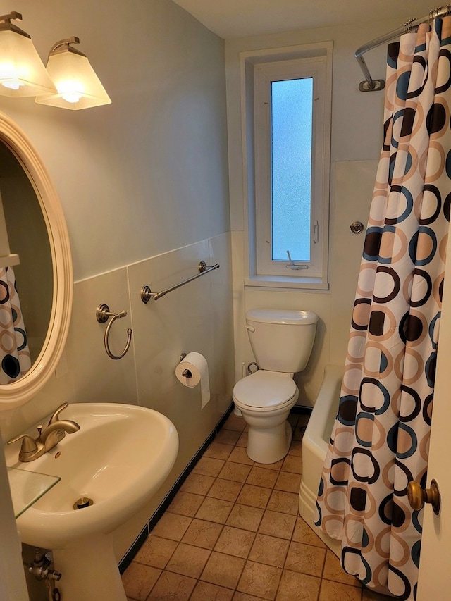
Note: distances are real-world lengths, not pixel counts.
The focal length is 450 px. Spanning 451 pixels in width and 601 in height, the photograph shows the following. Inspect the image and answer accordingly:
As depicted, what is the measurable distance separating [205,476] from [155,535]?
0.47 metres

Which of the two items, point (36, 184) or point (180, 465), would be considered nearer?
point (36, 184)

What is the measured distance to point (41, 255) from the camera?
134 centimetres

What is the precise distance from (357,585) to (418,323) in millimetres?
1125

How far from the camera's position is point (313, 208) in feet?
9.25

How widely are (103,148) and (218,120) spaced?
1.18 m

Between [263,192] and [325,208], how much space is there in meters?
0.43

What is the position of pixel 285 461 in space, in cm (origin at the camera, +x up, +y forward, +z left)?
(-93, 258, -35)

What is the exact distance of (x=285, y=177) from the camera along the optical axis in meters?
2.86

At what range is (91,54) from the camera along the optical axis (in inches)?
60.0

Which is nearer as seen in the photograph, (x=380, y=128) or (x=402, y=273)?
(x=402, y=273)

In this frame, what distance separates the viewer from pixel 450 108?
1.33 metres

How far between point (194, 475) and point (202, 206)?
1.48 m

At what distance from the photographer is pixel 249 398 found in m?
2.48

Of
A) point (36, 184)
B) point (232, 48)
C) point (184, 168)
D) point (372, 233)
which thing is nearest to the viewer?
point (36, 184)

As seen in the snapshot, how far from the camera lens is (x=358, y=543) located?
1.68m

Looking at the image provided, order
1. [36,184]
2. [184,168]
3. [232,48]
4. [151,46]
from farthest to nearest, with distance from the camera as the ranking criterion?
[232,48]
[184,168]
[151,46]
[36,184]

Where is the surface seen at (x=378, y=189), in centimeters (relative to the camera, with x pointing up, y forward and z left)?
(38, 153, -52)

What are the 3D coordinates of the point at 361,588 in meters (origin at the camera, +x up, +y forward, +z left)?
(-1.14, 1.77, -0.54)

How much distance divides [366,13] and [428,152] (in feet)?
4.48

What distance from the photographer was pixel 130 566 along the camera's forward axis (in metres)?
1.89

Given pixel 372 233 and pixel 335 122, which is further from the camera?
pixel 335 122

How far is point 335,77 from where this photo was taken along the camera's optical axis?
2523 millimetres
